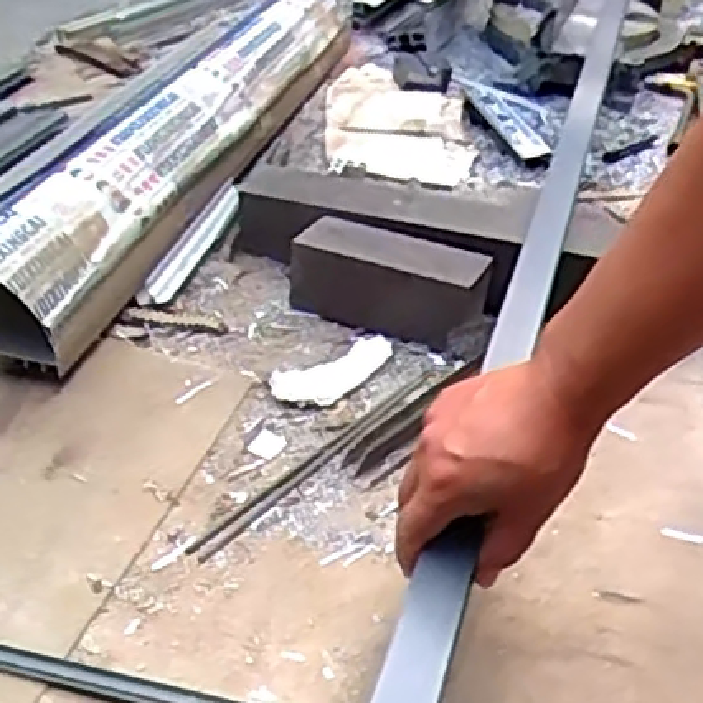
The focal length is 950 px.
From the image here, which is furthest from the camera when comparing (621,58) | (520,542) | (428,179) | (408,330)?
(621,58)

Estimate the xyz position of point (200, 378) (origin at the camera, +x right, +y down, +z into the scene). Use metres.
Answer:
(-0.145, 0.026, 0.906)

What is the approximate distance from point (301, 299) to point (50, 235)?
0.267 metres

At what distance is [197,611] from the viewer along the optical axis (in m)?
0.670

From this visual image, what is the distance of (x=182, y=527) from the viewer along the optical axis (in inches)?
29.10

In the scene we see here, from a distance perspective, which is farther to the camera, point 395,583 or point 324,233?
point 324,233

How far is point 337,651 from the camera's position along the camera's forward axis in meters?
0.643

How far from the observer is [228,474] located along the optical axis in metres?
0.803

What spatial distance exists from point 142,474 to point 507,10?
1.292 metres

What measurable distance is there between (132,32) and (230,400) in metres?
1.152

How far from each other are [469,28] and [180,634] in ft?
4.954

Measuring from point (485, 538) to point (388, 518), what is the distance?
18.3 cm

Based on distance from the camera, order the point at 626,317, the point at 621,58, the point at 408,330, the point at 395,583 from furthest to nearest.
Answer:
the point at 621,58 > the point at 408,330 > the point at 395,583 > the point at 626,317

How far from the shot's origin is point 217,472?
2.637ft

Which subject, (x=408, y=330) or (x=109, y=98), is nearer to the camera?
(x=408, y=330)

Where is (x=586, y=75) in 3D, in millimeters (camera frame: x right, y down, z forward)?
(332, -389, 1374)

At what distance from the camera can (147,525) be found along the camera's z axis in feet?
2.413

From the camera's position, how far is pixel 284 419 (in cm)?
87.3

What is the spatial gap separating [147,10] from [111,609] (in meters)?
1.521

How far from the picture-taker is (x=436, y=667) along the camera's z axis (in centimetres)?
53.1

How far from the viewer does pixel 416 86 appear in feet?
5.253

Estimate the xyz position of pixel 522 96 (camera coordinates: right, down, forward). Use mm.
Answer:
(283, -421, 1607)
